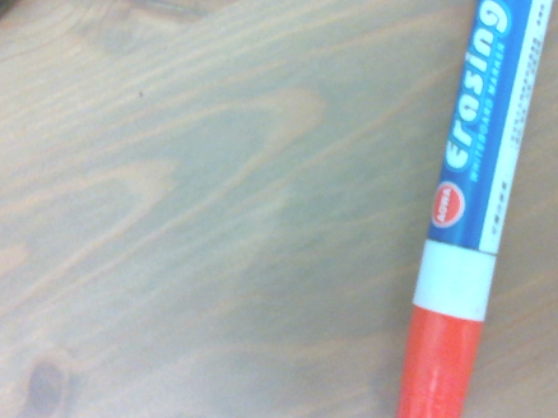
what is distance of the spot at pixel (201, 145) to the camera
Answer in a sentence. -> Measured from the camera, the spot at pixel (201, 145) is 18.3 cm away.
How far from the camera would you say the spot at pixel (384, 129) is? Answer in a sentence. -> Measured from the camera, the spot at pixel (384, 129) is 18.0 cm away.
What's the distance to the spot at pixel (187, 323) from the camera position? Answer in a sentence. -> In this image, the depth of the spot at pixel (187, 323) is roughly 18.2 cm.
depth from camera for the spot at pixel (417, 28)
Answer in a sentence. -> The z-distance from the camera to the spot at pixel (417, 28) is 18.0 cm.
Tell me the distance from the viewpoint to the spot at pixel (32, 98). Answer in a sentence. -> Along the camera's viewing axis, the spot at pixel (32, 98) is 18.7 cm out.
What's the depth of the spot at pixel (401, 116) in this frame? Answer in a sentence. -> Relative to the camera, the spot at pixel (401, 116) sits at a depth of 17.9 cm.
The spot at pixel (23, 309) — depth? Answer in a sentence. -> The camera's distance to the spot at pixel (23, 309) comes out to 18.5 cm.
